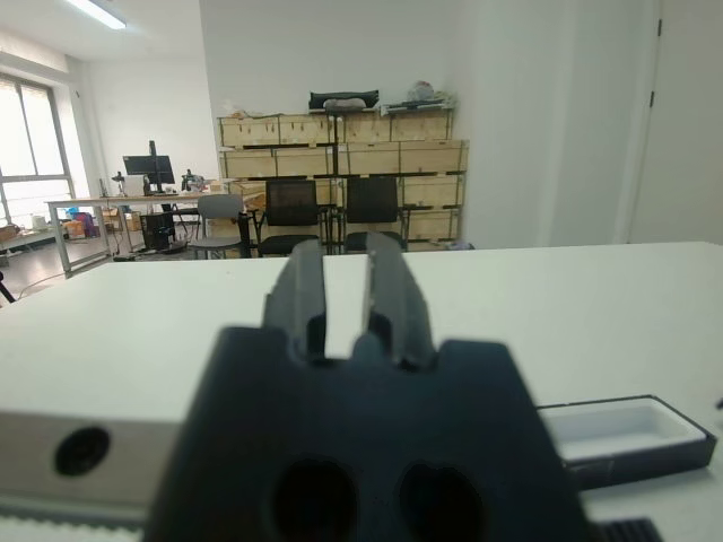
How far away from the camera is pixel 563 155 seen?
249.5 centimetres

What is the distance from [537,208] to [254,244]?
2.28m

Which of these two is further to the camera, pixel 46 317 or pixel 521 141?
pixel 521 141

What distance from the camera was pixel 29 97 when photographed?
4.08 m

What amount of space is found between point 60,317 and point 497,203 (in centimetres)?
291.4

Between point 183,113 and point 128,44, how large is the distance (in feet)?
3.12

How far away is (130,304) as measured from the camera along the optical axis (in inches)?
20.31

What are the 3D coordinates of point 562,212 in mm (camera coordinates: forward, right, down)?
(2628, 1740, -472)

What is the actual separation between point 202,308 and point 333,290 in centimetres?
19.6

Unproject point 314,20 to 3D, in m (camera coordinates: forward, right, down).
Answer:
(2.833, -0.230, -2.150)

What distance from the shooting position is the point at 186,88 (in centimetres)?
392.7

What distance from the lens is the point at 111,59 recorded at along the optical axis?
3.90 m

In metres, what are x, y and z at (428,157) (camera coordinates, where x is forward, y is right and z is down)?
(2.831, 0.740, -0.979)

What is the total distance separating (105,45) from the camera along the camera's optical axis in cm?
383.3

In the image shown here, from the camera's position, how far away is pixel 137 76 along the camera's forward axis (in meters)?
3.92

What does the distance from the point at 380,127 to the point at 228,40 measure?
5.037ft

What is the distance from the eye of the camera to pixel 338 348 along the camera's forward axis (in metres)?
0.34

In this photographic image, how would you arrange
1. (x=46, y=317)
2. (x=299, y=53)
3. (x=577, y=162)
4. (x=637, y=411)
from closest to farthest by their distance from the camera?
(x=637, y=411)
(x=46, y=317)
(x=577, y=162)
(x=299, y=53)

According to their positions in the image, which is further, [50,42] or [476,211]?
[50,42]

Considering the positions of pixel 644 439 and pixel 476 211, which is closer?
pixel 644 439

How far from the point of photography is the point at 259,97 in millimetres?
3009

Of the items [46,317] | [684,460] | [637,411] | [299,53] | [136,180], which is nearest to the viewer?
[684,460]

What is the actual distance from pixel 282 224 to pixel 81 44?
11.755 ft
